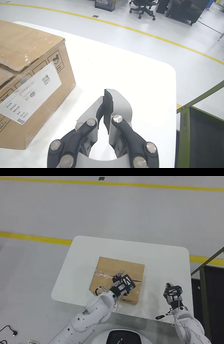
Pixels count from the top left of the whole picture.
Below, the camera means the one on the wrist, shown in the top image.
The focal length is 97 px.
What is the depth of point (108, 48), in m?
0.465
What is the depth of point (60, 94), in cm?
28.0
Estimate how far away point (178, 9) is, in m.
2.258
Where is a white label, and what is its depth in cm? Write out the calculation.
Location: (28, 92)
Opposite edges: (7, 117), (56, 72)
Span in pixels = sqrt((56 - 7)^2 + (117 - 72)^2) = 67 px
Actual span: about 12.7 cm
Depth = focal length * actual span / span in pixels = 97 * 12.7 / 67 = 18.4 cm
